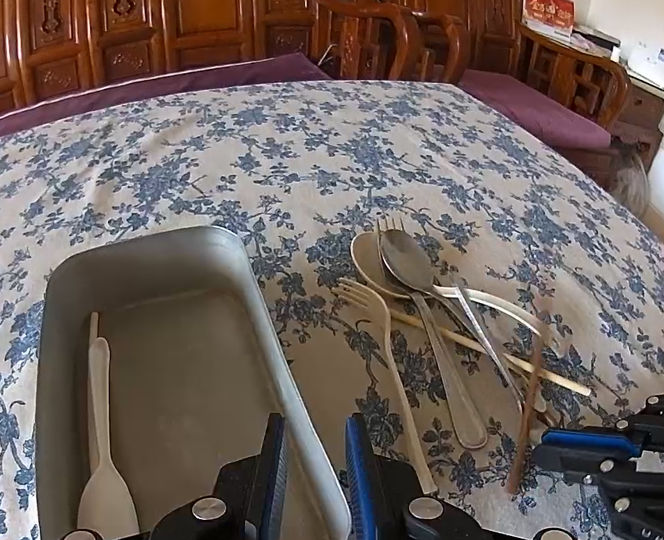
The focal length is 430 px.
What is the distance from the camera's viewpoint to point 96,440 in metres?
0.18

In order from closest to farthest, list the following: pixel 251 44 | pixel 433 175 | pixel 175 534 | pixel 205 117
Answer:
1. pixel 175 534
2. pixel 433 175
3. pixel 205 117
4. pixel 251 44

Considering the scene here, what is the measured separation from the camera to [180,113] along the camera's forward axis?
1.785 ft

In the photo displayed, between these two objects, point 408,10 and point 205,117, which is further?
point 408,10

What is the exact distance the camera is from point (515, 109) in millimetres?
1000

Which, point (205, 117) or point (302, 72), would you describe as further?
point (302, 72)

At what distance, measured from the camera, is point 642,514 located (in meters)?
0.13

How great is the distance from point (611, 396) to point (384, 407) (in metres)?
0.17

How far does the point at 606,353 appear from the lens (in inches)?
11.20

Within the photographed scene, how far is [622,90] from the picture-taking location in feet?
3.38

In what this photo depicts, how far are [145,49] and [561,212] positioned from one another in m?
1.16

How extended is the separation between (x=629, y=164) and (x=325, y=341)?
5.869ft

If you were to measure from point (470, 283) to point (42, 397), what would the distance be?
0.30 metres

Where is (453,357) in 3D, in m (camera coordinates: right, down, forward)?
(0.080, 0.056, 0.270)

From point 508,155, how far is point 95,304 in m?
0.53

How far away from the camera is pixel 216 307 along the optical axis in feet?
0.92

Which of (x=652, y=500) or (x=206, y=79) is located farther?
(x=206, y=79)

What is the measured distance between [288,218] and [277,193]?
0.04 metres

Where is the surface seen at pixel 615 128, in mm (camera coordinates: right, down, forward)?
(1050, -559, 1285)

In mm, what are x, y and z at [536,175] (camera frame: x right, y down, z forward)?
(263, -127, 503)

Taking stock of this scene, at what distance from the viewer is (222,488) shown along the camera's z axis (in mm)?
84

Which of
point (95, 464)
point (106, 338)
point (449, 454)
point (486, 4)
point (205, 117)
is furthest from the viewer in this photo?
point (486, 4)

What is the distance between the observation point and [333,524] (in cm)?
17.9
